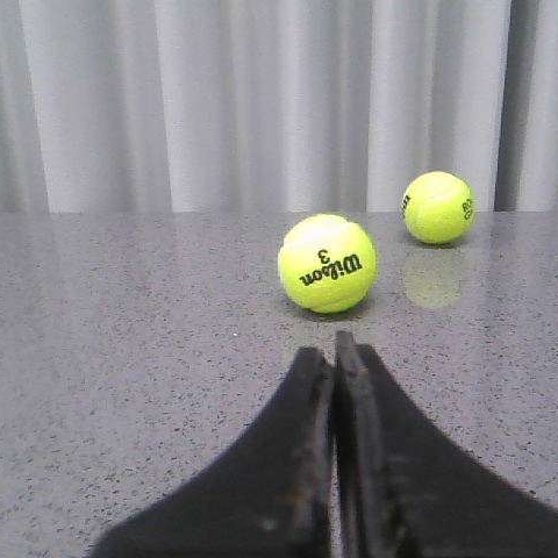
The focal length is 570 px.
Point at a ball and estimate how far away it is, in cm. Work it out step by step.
Location: (327, 258)
Edge pixels: (278, 263), (376, 263)
Apparent size = 376 - 278 = 98 px
Physical size ≈ 6.5 cm
Depth = focal length · physical size / apparent size = 570 · 6.5 / 98 = 37.8 cm
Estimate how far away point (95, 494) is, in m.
0.23
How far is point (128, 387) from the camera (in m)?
0.31
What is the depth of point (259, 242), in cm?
56.1
